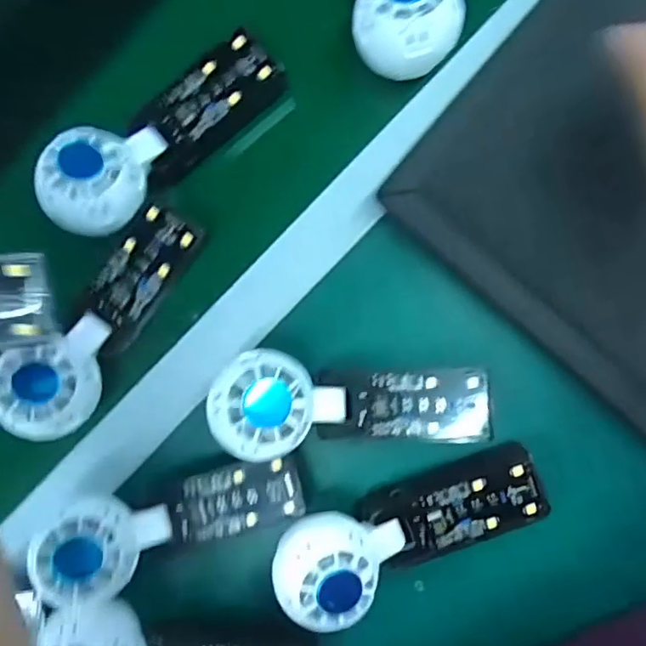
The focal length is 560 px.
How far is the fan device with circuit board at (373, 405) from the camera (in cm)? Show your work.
Endpoints: (204, 410), (488, 384)
Physical size ~ 17.3 cm
Apparent size = sqrt((488 - 204)**2 + (410 - 384)**2) = 285 px
Depth = focal length * physical size / apparent size = 560 * 17.3 / 285 = 34.0 cm
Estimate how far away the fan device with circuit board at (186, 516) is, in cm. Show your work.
Endpoints: (26, 568), (305, 500)
Physical size ~ 17.9 cm
Apparent size = sqrt((305 - 26)**2 + (568 - 500)**2) = 287 px
Depth = focal length * physical size / apparent size = 560 * 17.9 / 287 = 34.9 cm
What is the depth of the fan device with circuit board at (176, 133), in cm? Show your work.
Endpoints: (47, 218), (261, 45)
Physical size ~ 17.4 cm
Apparent size = sqrt((261 - 47)**2 + (218 - 45)**2) = 275 px
Depth = focal length * physical size / apparent size = 560 * 17.4 / 275 = 35.4 cm
